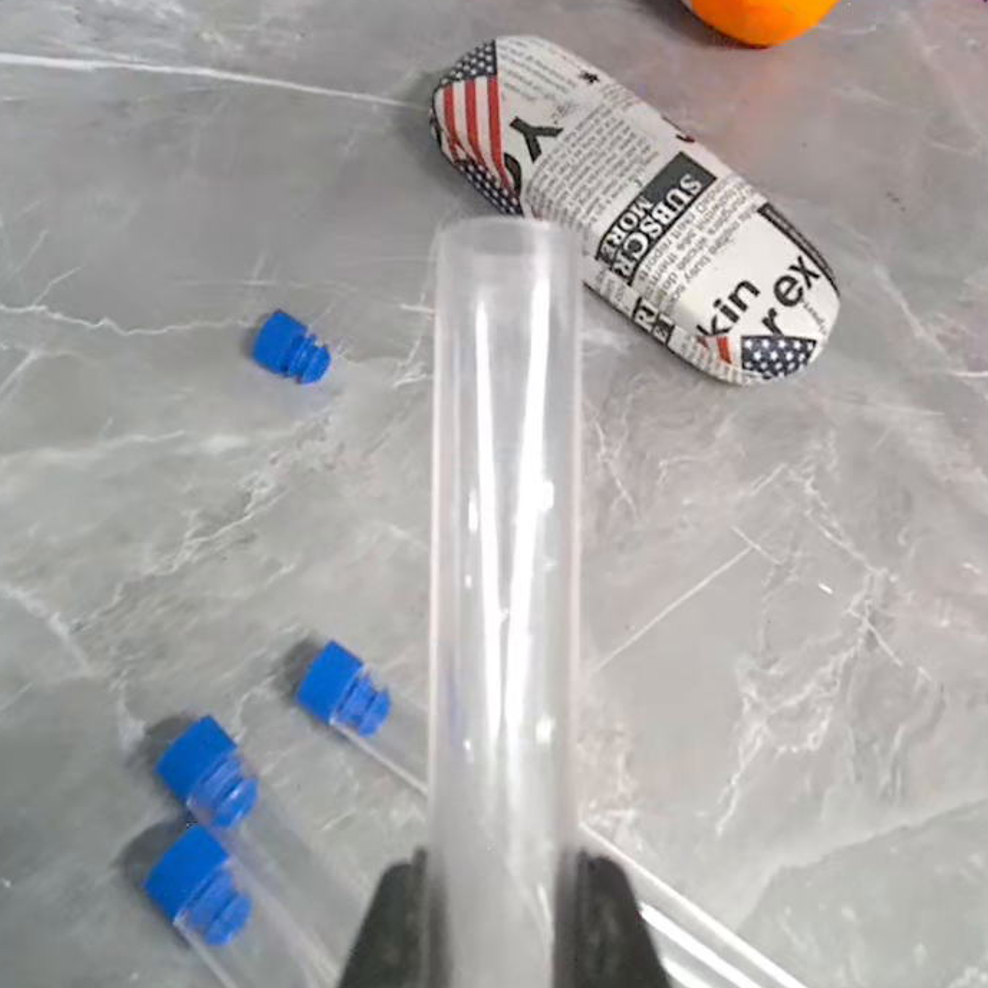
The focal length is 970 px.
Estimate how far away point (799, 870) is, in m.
0.241
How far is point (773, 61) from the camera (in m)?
0.447
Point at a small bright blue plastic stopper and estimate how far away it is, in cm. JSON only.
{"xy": [197, 893], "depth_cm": 20.0}
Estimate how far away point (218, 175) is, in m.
0.328
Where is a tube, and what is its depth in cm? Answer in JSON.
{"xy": [724, 972], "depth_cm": 22.5}
